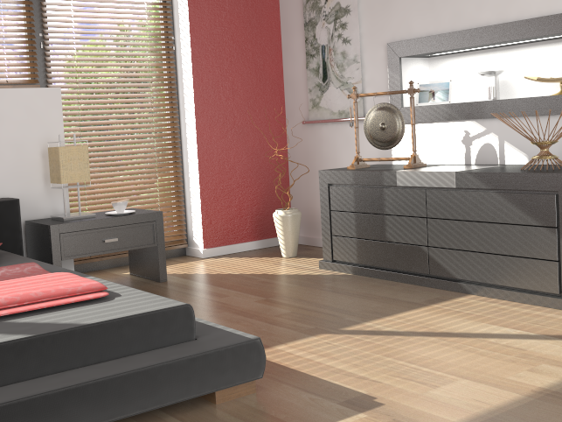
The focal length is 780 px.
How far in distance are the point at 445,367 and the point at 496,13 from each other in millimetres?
2283

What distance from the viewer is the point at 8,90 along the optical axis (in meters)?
4.44

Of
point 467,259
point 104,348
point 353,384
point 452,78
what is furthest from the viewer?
point 452,78

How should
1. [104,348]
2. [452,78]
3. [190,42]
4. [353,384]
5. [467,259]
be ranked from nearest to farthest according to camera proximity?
1. [104,348]
2. [353,384]
3. [467,259]
4. [452,78]
5. [190,42]

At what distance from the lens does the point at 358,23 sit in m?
5.08

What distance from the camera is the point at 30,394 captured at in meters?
2.13

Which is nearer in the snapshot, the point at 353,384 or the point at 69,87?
the point at 353,384

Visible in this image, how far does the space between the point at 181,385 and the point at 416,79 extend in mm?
3115

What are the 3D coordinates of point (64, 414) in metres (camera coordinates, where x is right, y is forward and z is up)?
(-0.61, 2.17, -0.57)

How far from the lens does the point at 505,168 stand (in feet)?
12.9

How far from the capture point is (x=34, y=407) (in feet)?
6.97

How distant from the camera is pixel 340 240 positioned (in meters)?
4.65

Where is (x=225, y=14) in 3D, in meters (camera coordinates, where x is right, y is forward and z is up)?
(-0.39, 5.46, 1.40)

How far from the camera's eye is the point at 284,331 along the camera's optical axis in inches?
133

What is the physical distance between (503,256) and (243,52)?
8.65 feet

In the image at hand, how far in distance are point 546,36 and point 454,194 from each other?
99 cm

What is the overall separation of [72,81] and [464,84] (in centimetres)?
249

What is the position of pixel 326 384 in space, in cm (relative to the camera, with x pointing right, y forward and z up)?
(15, 266, -59)

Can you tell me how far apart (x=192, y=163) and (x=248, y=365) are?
3038 millimetres

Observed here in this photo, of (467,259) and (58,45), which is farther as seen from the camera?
(58,45)

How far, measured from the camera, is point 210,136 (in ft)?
17.8

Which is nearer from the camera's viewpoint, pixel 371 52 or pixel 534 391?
pixel 534 391

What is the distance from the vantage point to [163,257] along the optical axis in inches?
182
